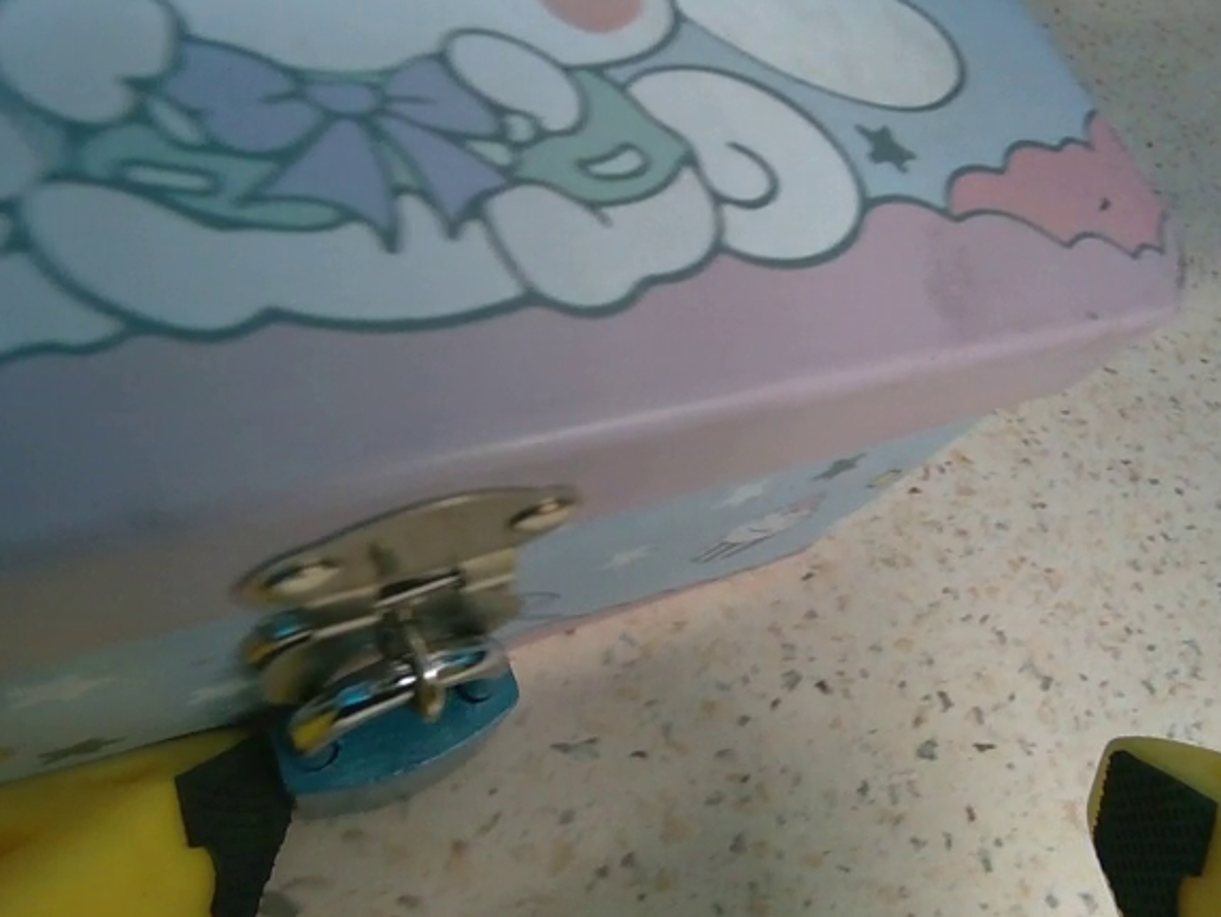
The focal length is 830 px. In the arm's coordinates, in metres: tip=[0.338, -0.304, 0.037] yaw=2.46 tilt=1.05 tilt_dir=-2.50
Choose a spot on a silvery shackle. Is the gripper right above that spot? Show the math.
Silvery shackle: at (381, 694)
Going straight down, the gripper lands at: (609, 810)
Error right in the image ≈ -0.034 m
Error up in the image ≈ 0.006 m
Image right, in the arm's axes = (cos(yaw), sin(yaw)) = (cos(2.46), sin(2.46)) = (-0.777, 0.630)
Image up, in the arm's axes = (-sin(yaw), cos(yaw)) = (-0.630, -0.777)
Move = error right · image right + error up · image up = -0.034 · (-0.777, 0.630) + 0.006 · (-0.630, -0.777) = (0.023, -0.026) m
Target = tip + move = (0.338, -0.304) + (0.023, -0.026) = (0.361, -0.330) m
Length of the move = √(0.023² + (-0.026)²) = 0.035 m
Lined up (within 0.02 m)? 0.035 ≥ 0.02, so no
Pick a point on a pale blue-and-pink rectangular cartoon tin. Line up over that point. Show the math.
Pale blue-and-pink rectangular cartoon tin: at (628, 352)
Going straight down, the gripper lands at: (609, 810)
Error right in the image ≈ -0.024 m (as if seen from straight overhead; perspective puts the point's pixel right of the landing spot)
Error up in the image ≈ 0.018 m
Image right, in the arm's axes = (cos(yaw), sin(yaw)) = (cos(2.46), sin(2.46)) = (-0.777, 0.630)
Image up, in the arm's axes = (-sin(yaw), cos(yaw)) = (-0.630, -0.777)
Move = error right · image right + error up · image up = -0.024 · (-0.777, 0.630) + 0.018 · (-0.630, -0.777) = (0.007, -0.029) m
Target = tip + move = (0.338, -0.304) + (0.007, -0.029) = (0.345, -0.333) m
Length of the move = √(0.007² + (-0.029)²) = 0.030 m
Lined up to begin with (within 0.02 m)? 0.030 ≥ 0.02, so no
